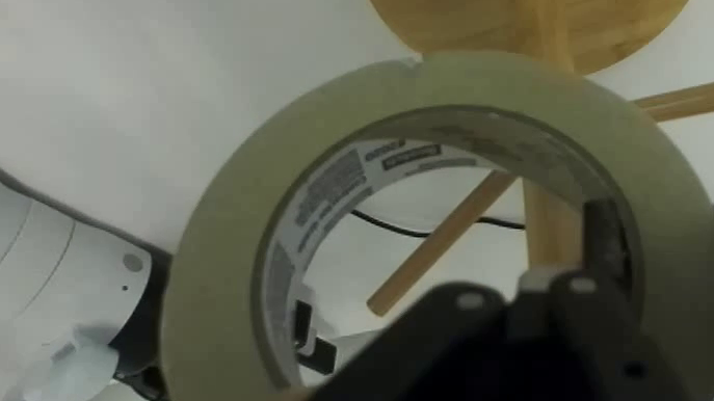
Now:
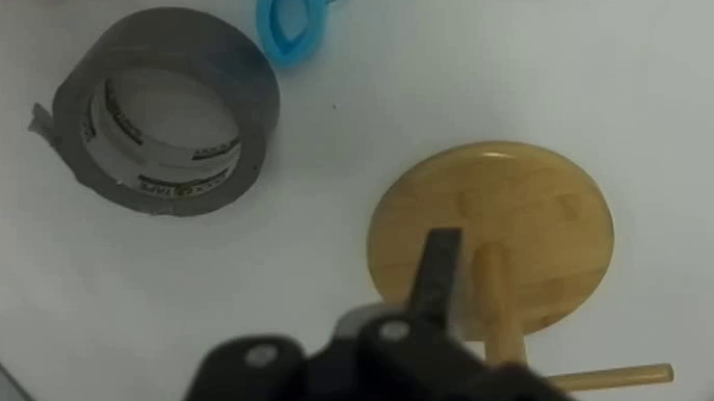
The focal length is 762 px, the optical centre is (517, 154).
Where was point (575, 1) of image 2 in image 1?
out of view
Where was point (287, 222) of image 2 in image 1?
out of view
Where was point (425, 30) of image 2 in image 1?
out of view
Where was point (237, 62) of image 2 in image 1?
out of view
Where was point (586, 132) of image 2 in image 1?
out of view
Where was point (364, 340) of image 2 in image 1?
on the gripper
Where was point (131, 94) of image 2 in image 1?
out of view
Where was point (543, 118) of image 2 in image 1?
out of view
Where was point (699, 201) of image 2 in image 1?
out of view
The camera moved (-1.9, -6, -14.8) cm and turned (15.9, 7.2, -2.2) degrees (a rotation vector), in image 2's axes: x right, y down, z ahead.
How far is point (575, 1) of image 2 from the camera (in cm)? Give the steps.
Match in image 1: out of view, so can't triangulate
Estimated depth ≈ 42.2 cm
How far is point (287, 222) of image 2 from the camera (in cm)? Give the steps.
Match in image 1: out of view, so can't triangulate
Estimated depth ≈ 48.7 cm
